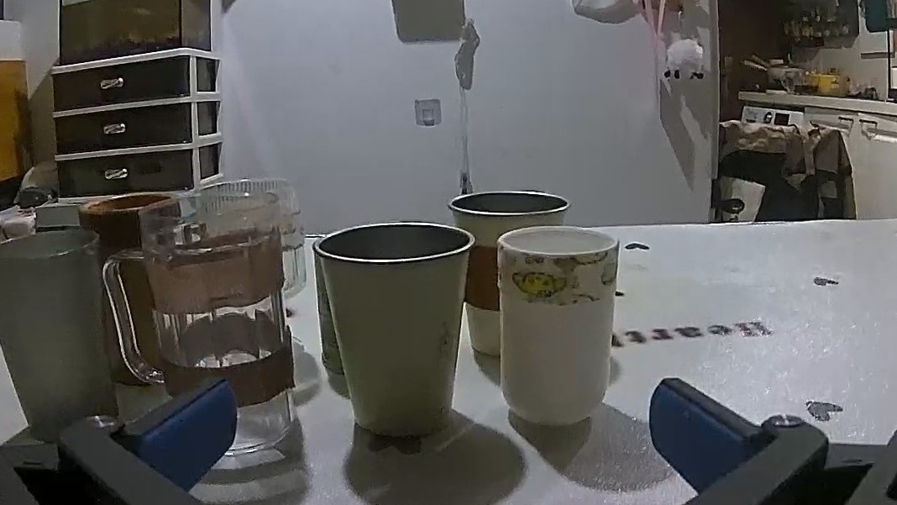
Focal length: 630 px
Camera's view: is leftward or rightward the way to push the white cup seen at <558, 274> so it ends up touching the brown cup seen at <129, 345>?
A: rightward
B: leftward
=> B
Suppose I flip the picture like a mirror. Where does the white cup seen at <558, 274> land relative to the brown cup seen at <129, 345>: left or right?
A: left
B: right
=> A
